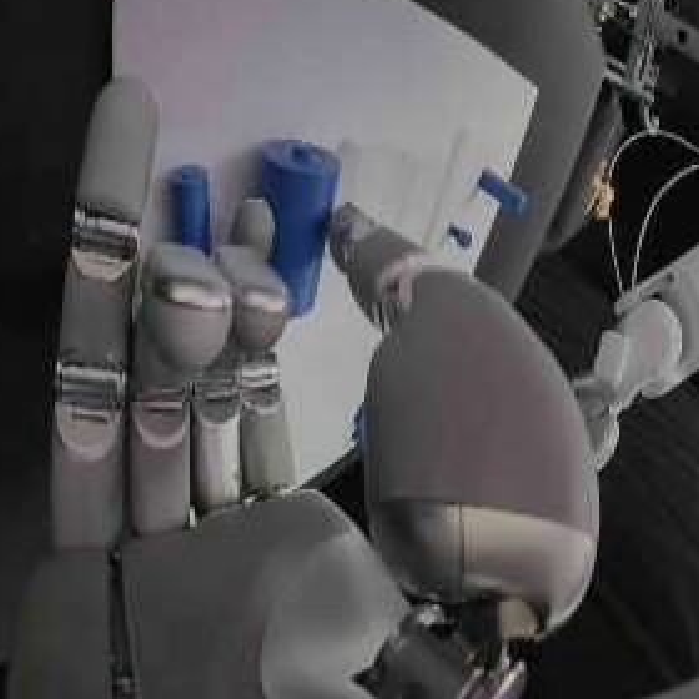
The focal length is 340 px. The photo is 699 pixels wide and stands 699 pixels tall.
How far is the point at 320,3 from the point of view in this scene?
105 millimetres

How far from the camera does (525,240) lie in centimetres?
55.4

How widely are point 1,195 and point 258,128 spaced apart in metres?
0.100

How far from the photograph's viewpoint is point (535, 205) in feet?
1.635

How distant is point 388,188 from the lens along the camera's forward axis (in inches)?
7.54

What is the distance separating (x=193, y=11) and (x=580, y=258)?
310.6cm

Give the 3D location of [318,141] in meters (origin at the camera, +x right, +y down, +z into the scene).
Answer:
(-0.013, -0.077, 0.143)

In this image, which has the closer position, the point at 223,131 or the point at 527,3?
the point at 223,131

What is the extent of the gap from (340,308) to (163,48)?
17.2 cm

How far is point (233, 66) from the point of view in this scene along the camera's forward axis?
98 millimetres

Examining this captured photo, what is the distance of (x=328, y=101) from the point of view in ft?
0.440

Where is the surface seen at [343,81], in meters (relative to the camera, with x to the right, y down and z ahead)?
(0.000, -0.097, 0.134)

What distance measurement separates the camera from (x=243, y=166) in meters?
0.124

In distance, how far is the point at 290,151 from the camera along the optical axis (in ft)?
0.401

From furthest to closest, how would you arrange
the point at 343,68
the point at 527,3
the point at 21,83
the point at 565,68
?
the point at 565,68, the point at 527,3, the point at 343,68, the point at 21,83

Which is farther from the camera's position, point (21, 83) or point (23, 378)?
point (23, 378)

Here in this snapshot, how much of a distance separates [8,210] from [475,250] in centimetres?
39.9

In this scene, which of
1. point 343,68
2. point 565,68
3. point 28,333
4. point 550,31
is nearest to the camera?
point 28,333

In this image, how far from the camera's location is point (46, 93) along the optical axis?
0.061 meters

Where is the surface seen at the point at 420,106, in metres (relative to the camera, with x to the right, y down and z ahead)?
(0.046, -0.113, 0.177)

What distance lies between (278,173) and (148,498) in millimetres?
96

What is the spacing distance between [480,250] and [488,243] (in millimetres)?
25

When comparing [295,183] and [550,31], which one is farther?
[550,31]
